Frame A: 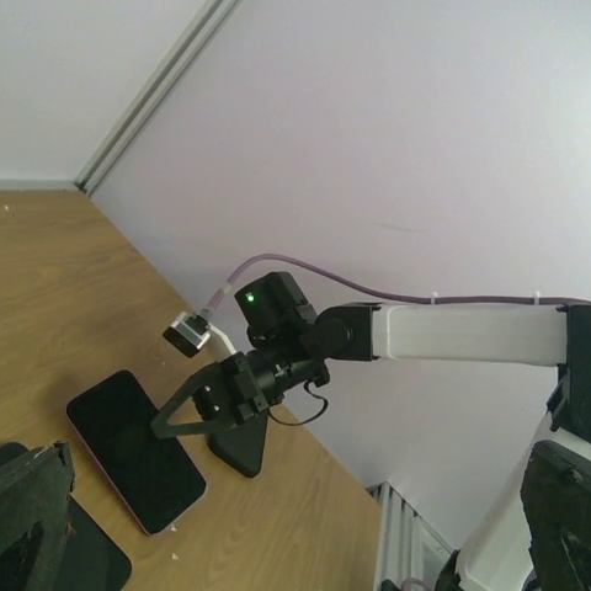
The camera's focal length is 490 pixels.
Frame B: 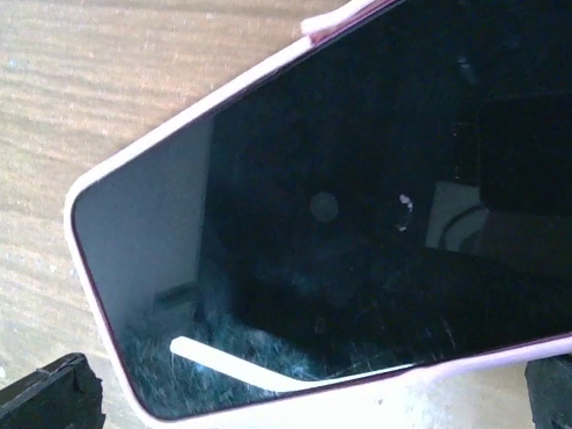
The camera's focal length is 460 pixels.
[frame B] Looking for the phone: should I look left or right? right
